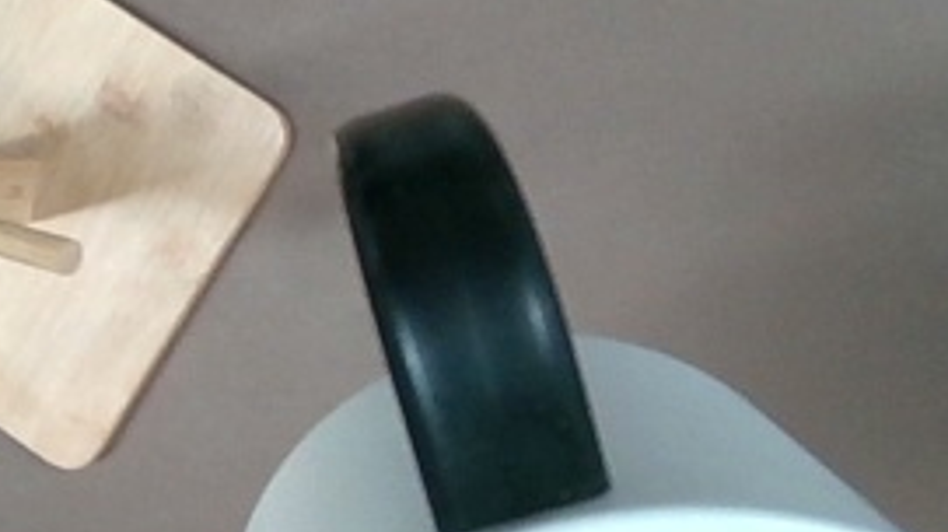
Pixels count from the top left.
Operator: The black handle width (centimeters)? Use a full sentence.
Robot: Measured across, the black handle comes to 1.5cm.
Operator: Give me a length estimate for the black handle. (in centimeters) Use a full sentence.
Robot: The estimated length of the black handle is 3.9cm.
